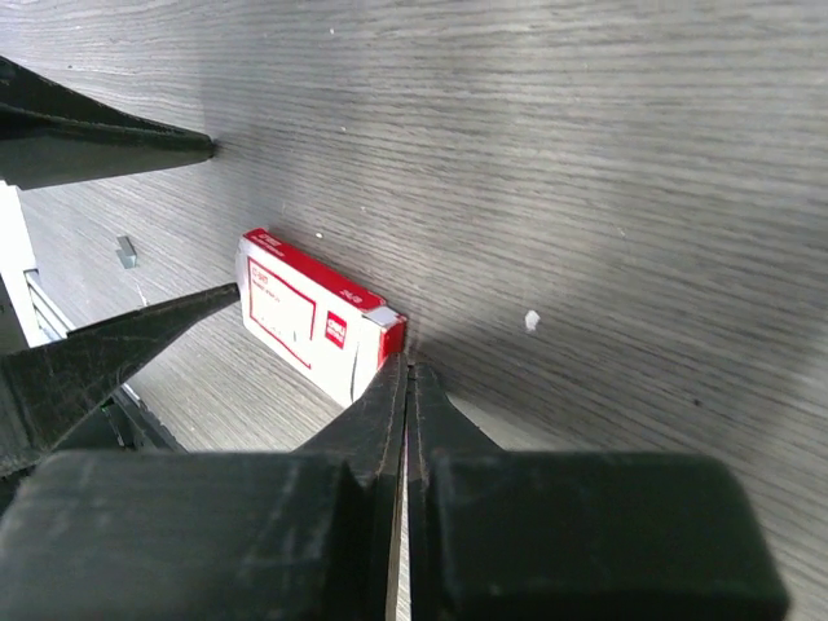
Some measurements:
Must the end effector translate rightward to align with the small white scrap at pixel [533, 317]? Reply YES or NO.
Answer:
YES
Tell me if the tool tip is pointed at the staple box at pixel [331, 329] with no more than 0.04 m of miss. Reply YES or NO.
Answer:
YES
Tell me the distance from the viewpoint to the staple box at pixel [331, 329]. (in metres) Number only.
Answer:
0.157
